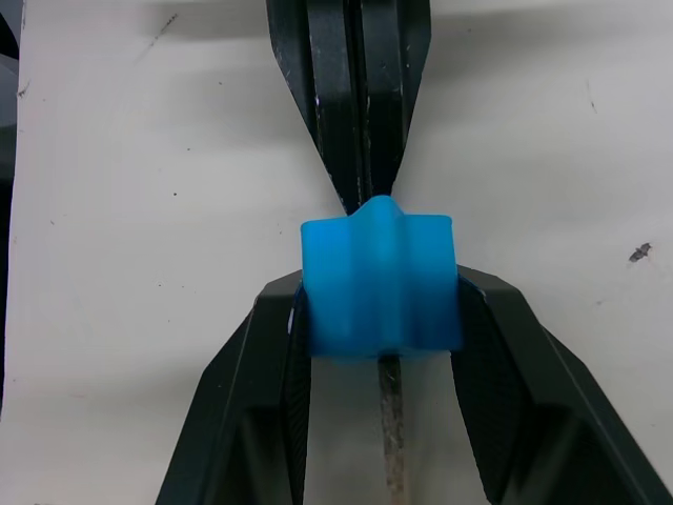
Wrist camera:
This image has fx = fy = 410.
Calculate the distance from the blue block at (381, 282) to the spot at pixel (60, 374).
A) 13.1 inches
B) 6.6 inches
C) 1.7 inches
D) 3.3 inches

D

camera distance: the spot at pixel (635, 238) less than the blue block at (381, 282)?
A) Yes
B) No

B

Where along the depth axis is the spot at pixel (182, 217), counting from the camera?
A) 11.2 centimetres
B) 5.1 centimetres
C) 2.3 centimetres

A

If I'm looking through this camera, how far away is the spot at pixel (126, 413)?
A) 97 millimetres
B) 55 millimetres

A

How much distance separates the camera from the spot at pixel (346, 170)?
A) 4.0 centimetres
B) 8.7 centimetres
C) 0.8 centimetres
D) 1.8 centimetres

B

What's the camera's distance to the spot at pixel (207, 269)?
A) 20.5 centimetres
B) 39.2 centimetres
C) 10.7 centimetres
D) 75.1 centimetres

C

